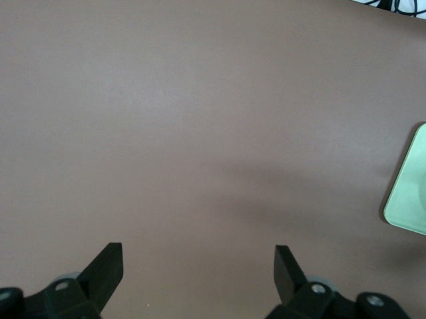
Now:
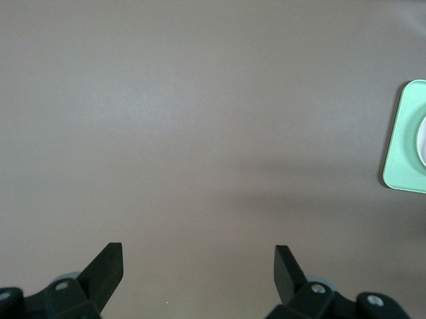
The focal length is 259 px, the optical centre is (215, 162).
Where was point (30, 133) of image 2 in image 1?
[34, 111]
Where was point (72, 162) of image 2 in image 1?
[73, 148]
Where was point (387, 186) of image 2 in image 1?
[386, 221]
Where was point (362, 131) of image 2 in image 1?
[371, 163]
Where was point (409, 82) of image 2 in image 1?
[424, 122]
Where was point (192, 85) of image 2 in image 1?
[209, 89]
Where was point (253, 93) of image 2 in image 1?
[270, 108]
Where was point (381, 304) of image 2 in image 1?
on the gripper
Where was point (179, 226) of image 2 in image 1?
[173, 230]
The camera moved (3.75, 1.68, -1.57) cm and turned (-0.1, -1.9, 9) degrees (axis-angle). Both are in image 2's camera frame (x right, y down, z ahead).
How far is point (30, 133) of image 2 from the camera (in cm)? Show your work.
In image 1: (34, 111)
Lens distortion: small
With the camera's turn undone = (34, 111) rotated by (0.1, 1.9, -9) degrees = (41, 139)
Disparity in x = 41 - 30 = 11 px
Pixels from centre = 41 - 215 = -174 px
Depth = (focal length · move right - pixels from centre · move ahead) / disparity = (259 · 3.75 - (-174) · (-1.57)) / 11 = (971.25 - 273.18) / 11 = 698.07 / 11 = 63.5 cm
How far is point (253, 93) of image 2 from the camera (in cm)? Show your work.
In image 1: (270, 108)
Lens distortion: small
With the camera's turn undone = (270, 108) rotated by (0.1, 1.9, -9) degrees = (270, 98)
Disparity in x = 270 - 253 = 17 px
Pixels from centre = 270 - 215 = 55 px
Depth = (focal length · move right - pixels from centre · move ahead) / disparity = (259 · 3.75 - 55 · (-1.57)) / 17 = (971.25 - (-86.35)) / 17 = 1057.6 / 17 = 62.2 cm
